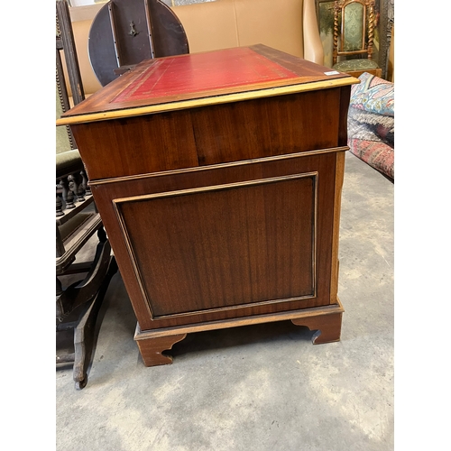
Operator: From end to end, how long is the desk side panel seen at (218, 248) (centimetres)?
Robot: 55.6
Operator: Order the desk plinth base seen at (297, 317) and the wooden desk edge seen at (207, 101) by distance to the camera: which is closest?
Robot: wooden desk edge
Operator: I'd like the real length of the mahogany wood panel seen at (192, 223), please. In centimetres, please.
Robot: 53.2
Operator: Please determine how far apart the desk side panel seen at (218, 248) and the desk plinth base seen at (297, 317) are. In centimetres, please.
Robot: 31.2
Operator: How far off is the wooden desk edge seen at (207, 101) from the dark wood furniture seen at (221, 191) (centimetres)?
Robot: 22.3
